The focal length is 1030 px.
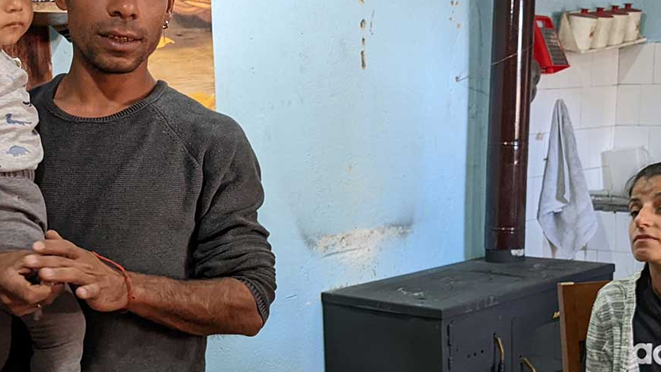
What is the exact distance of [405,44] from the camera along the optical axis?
349 centimetres

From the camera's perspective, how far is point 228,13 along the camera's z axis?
113 inches

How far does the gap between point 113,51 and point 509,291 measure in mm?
2112

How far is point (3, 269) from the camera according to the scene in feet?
4.08

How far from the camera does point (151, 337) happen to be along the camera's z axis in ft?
4.43

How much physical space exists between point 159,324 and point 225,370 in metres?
1.61

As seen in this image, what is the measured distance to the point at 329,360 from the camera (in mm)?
3255

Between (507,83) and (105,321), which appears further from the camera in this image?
(507,83)

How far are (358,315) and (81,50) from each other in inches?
75.9

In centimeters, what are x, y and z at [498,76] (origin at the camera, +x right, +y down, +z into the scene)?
(58, -38, 361)

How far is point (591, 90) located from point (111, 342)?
11.0ft

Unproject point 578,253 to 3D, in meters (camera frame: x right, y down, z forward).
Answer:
(1.05, 0.29, 4.34)

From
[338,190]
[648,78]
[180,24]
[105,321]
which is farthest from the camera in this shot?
[648,78]

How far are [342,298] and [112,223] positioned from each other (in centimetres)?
188

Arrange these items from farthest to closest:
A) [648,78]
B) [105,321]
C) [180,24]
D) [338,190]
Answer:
[648,78] → [338,190] → [180,24] → [105,321]

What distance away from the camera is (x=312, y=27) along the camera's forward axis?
3124mm

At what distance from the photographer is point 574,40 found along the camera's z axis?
4054 mm

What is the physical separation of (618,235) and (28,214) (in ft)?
10.7

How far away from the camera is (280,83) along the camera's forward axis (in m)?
3.03

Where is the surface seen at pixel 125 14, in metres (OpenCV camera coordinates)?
(-0.26, -0.22, 1.33)

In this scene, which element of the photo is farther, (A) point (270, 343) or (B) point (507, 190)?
(B) point (507, 190)

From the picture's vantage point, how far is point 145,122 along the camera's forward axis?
4.48ft
